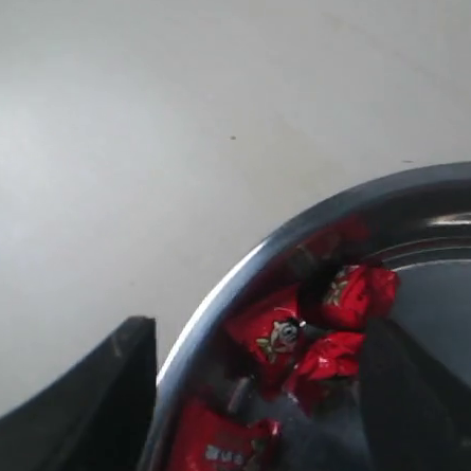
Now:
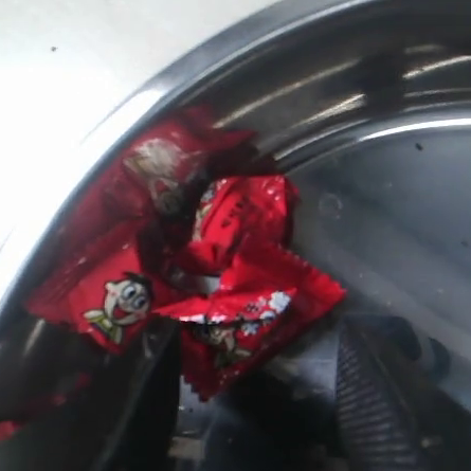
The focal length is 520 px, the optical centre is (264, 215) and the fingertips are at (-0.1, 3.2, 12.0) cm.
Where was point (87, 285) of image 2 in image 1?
[262, 321]
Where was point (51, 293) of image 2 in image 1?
[240, 321]
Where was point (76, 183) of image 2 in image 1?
[271, 256]
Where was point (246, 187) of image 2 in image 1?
[370, 275]
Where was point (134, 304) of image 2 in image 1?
[288, 339]
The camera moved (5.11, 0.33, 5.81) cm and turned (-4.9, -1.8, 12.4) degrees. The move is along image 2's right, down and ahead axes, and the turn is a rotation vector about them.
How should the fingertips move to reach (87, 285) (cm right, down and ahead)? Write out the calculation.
Same point in image 1: (262, 321)
Lens distortion: small
With the camera's turn undone = (262, 321) rotated by (4.9, 1.8, -12.4) degrees = (296, 272)
Shift in x = 296 - 87 = 209 px
Pixels from centre = 296 - 264 = 32 px
Depth = (focal length * move right - pixels from centre * move ahead) / shift = (520 * 5.11 - 32 * 5.81) / 209 = (2657.2 - 185.92) / 209 = 2471.28 / 209 = 11.8 cm
Right of the camera = (x - centre x) * depth / focal length = (87 - 264) * 11.8 / 520 = -4.0 cm
Down from the camera = (y - centre y) * depth / focal length = (285 - 215) * 11.8 / 520 = 1.6 cm
From the fingertips = (right, down, depth) - fingertips = (-4.0, 1.6, 11.8) - (-0.1, 3.2, 12.0) = (-3.9, -1.6, -0.2) cm
If I closed now, would that point be between the fingertips? maybe
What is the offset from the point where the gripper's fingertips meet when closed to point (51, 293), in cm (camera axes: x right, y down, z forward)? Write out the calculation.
Same point in image 1: (240, 321)
Lens distortion: small
With the camera's turn undone = (240, 321) rotated by (4.9, 1.8, -12.4) degrees = (275, 277)
Shift in x = 275 - 51 = 224 px
Pixels from centre = 275 - 264 = 11 px
Depth = (focal length * move right - pixels from centre * move ahead) / shift = (520 * 5.11 - 11 * 5.81) / 224 = (2657.2 - 63.91) / 224 = 2593.29 / 224 = 11.6 cm
Right of the camera = (x - centre x) * depth / focal length = (51 - 264) * 11.6 / 520 = -4.8 cm
Down from the camera = (y - centre y) * depth / focal length = (293 - 215) * 11.6 / 520 = 1.7 cm
From the fingertips = (right, down, depth) - fingertips = (-4.8, 1.7, 11.6) - (-0.1, 3.2, 12.0) = (-4.7, -1.5, -0.4) cm
If I closed now, would that point be between the fingertips? maybe
